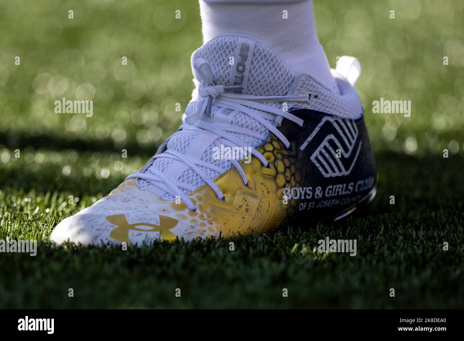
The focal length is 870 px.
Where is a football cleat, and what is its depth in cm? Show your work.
Position in the image: (242, 154)
Edges: (52, 240), (358, 103)
Apparent size = sqrt((358 - 52)^2 + (240 - 103)^2) = 335 px
Actual size ≈ 30.0 cm
Depth = focal length * actual size / apparent size = 870 * 30.0 / 335 = 77.9 cm
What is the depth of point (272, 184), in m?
0.77
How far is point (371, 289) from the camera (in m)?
0.65
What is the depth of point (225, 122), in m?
0.79
